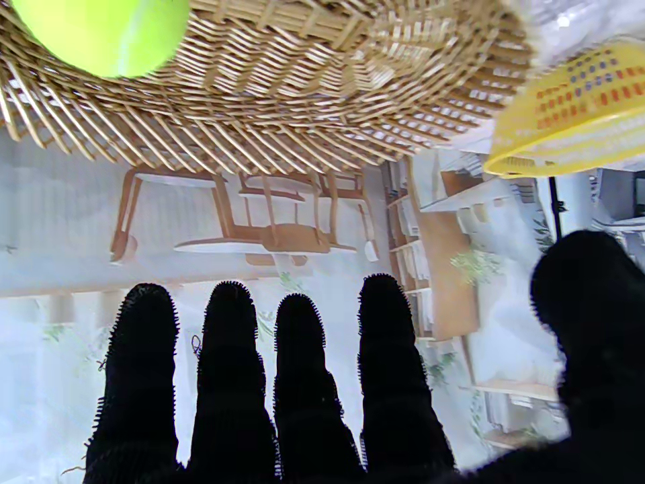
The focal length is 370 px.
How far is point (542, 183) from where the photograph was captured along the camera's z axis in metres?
1.24

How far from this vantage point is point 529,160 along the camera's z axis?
0.43 meters

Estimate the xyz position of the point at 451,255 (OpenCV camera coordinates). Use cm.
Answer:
(35.8, 3.7, 102.9)

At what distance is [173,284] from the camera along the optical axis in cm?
56.3

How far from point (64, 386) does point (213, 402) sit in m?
0.49

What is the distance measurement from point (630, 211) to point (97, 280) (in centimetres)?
292.9

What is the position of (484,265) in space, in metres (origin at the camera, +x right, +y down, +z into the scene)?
(0.464, 0.067, 1.063)

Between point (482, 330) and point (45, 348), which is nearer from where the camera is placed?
point (45, 348)

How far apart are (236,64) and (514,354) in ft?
3.61

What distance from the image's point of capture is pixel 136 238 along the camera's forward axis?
552mm

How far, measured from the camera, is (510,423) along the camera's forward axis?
102.9cm

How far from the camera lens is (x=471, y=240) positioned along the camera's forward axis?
106.9 centimetres

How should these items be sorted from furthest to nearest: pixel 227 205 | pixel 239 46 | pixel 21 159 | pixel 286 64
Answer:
pixel 227 205 → pixel 21 159 → pixel 286 64 → pixel 239 46

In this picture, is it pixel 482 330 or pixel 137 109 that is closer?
pixel 137 109

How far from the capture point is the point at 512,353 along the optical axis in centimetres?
105.7

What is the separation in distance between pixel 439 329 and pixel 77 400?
0.81 m

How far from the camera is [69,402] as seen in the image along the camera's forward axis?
0.45 metres

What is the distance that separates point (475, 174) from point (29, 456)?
1.18 metres

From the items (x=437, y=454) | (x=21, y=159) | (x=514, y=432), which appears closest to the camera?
(x=437, y=454)

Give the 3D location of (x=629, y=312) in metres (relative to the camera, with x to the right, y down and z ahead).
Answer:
(0.045, 0.010, 0.055)

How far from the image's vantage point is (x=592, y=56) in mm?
303

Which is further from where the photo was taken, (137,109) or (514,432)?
(514,432)

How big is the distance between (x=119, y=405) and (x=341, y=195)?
2.530 feet
